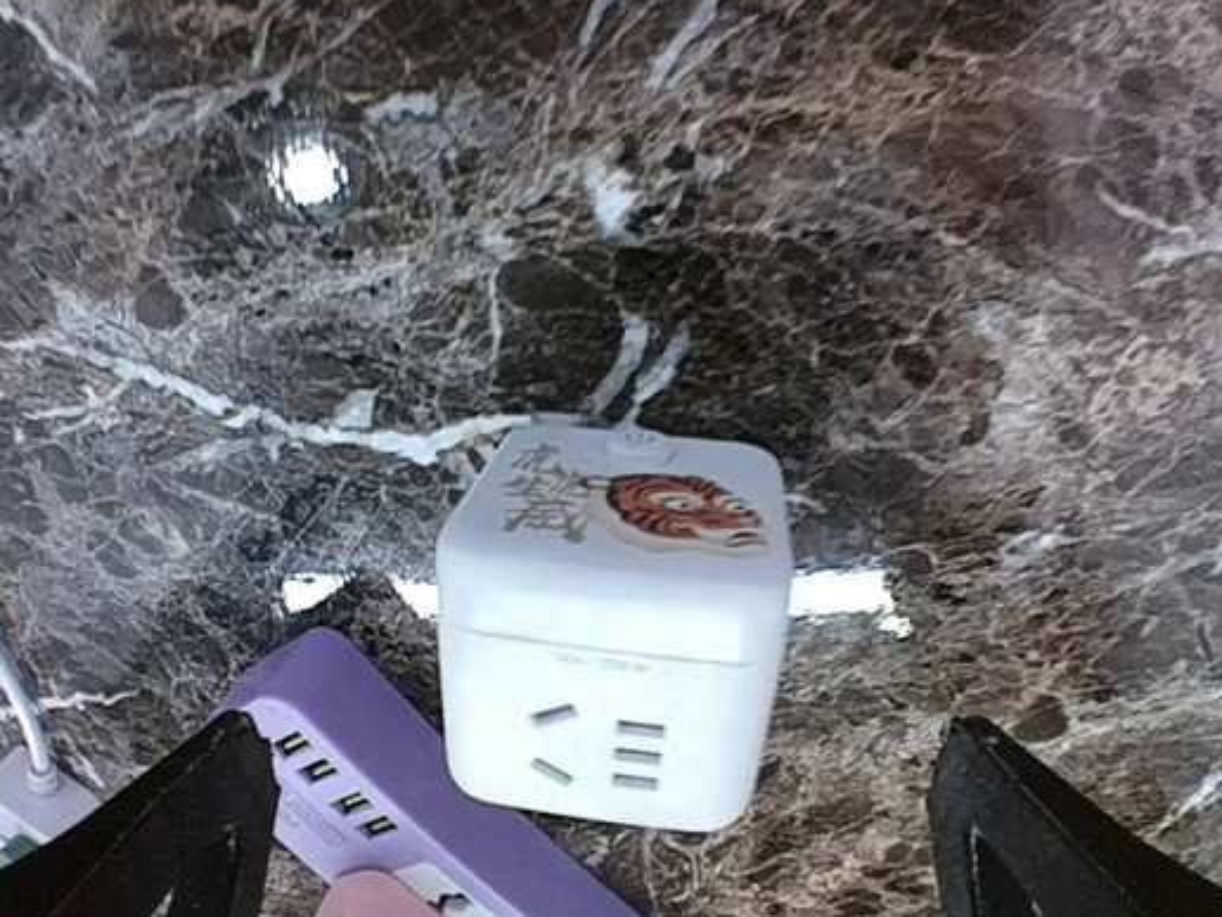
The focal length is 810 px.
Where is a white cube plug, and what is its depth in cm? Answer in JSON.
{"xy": [612, 565], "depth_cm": 11.7}
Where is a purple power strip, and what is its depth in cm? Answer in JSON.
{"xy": [370, 802], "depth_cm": 17.8}
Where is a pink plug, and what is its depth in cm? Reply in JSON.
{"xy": [370, 896], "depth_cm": 17.6}
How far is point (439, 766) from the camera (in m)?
0.190
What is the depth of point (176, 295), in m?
0.178
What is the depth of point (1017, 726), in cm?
17.7
